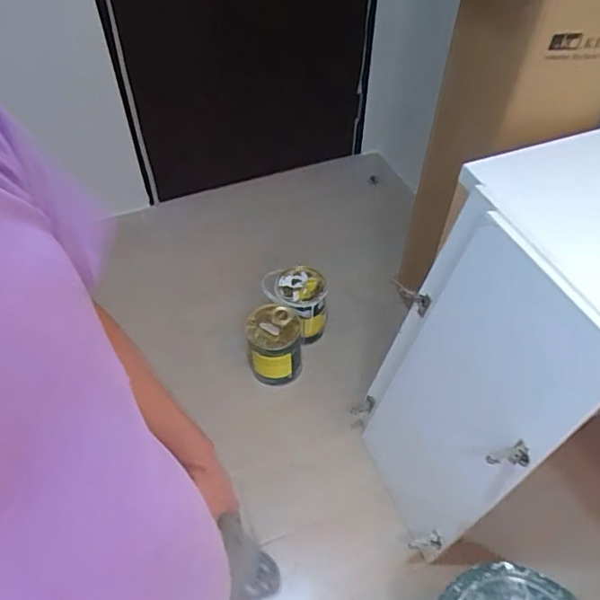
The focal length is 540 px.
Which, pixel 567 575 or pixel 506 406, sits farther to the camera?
pixel 567 575

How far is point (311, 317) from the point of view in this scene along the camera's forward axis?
5.090ft

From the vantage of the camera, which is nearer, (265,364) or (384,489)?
(384,489)

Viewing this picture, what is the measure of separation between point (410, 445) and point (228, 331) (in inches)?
27.89

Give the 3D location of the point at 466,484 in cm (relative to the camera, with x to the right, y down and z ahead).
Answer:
(35.4, 39.2, 114.2)

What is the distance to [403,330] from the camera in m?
1.297

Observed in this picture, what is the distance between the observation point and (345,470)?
146.5 cm

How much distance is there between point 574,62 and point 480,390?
662 millimetres

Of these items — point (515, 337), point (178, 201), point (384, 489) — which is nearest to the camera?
point (515, 337)

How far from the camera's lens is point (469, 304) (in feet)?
3.617

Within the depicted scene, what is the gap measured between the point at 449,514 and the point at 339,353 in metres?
0.558

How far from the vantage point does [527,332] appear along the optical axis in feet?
3.201

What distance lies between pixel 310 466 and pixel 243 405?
0.265m

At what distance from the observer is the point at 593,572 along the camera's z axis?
1.240 metres

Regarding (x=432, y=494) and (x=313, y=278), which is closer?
(x=432, y=494)

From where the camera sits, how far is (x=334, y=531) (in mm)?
1384

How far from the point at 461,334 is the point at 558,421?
28.1 centimetres

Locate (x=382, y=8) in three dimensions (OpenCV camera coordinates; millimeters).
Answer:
(251, -889, 1640)

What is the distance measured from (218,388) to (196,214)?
679 mm

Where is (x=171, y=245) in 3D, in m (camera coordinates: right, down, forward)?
(-0.453, -0.191, 1.891)

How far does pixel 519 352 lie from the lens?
1.001 metres

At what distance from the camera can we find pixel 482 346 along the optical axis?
1099 mm

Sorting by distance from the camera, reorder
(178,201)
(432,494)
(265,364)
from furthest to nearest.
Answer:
1. (178,201)
2. (265,364)
3. (432,494)
